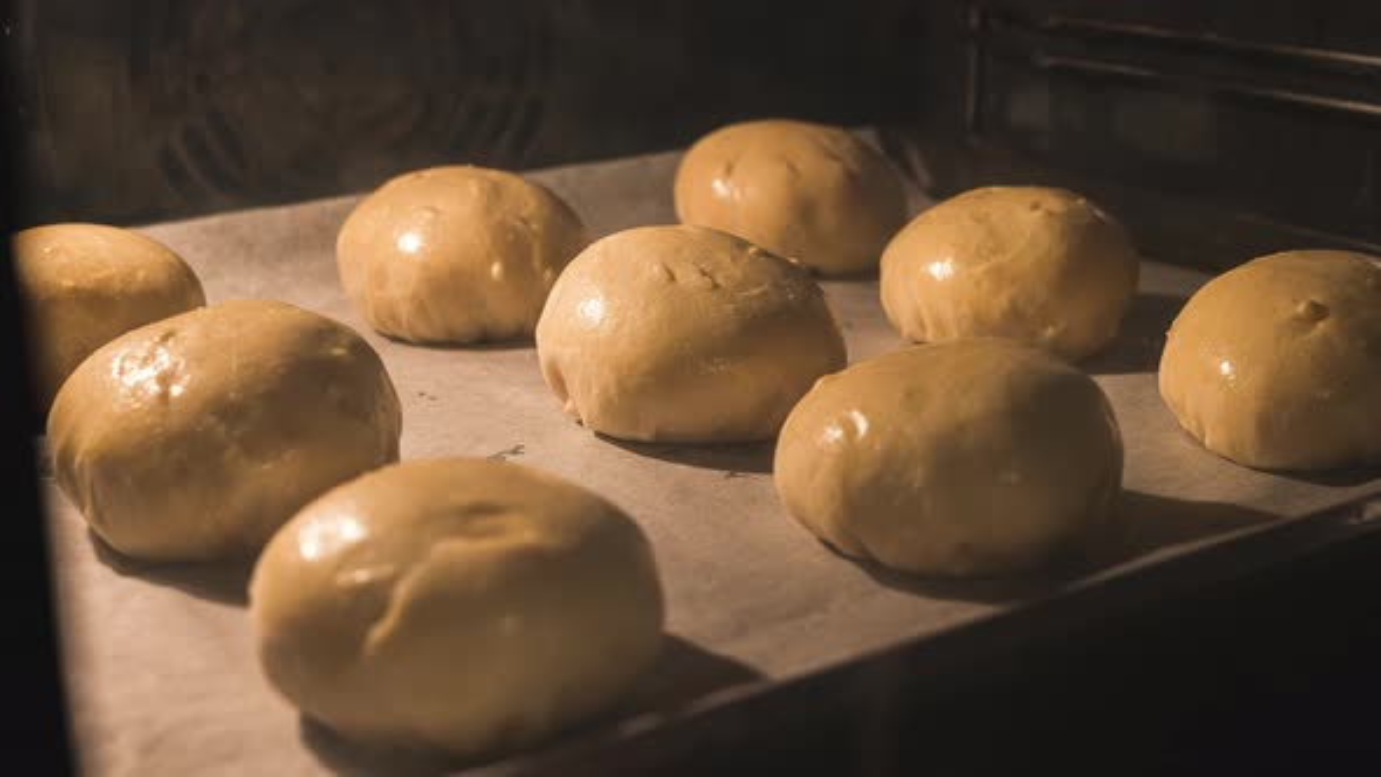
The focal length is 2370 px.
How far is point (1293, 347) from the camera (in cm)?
67.4
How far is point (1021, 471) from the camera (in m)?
0.605
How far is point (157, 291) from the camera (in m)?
0.746
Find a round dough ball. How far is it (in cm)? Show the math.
Pixel: (457, 604)
Edge pixels: (251, 614), (658, 600)
Apparent size = sqrt((658 - 251)**2 + (614 - 600)**2) = 407 px
Actual size ~ 9.0 cm
Depth = focal length * actual size / apparent size = 2370 * 9.0 / 407 = 52.4 cm
